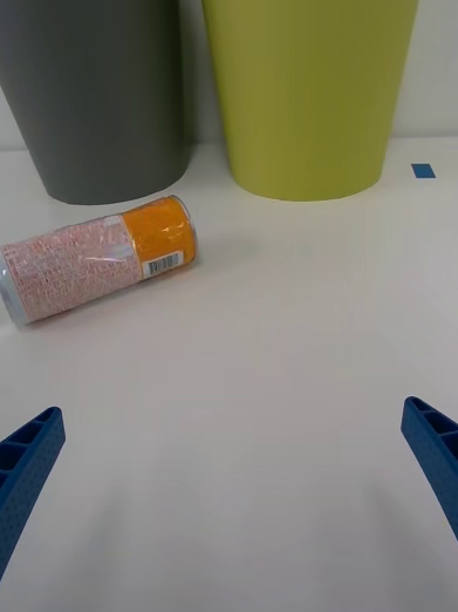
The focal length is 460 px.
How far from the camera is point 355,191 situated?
1.411 feet

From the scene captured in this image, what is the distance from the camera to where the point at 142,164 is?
1.453 ft

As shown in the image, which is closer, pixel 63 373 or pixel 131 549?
pixel 131 549

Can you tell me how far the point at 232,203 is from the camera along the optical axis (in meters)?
0.436

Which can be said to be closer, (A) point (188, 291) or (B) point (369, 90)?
(A) point (188, 291)

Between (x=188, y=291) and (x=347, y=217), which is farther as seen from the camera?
(x=347, y=217)

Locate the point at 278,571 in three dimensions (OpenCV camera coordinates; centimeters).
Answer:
(1.9, 10.2, 18.1)

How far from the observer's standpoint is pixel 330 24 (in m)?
0.325

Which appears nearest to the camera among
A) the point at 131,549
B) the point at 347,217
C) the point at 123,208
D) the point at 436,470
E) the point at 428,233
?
the point at 436,470

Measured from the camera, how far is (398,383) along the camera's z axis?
9.78 inches

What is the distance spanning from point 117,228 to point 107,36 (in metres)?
0.174

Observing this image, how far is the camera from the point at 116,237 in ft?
0.997

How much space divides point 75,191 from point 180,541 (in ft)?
1.162

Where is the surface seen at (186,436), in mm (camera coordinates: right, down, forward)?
(-21, 65, 233)

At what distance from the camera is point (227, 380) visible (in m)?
0.260

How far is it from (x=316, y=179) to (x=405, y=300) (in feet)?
0.527

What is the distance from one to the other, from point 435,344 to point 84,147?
33.6 cm

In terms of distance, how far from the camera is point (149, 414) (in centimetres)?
24.6

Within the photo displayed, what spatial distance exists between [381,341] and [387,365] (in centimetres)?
2.0

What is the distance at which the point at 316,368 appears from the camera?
26.2cm

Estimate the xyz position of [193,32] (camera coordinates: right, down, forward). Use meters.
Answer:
(-0.038, -0.298, 0.483)

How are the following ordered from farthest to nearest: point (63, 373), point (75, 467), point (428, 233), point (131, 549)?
1. point (428, 233)
2. point (63, 373)
3. point (75, 467)
4. point (131, 549)

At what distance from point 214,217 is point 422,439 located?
311 millimetres
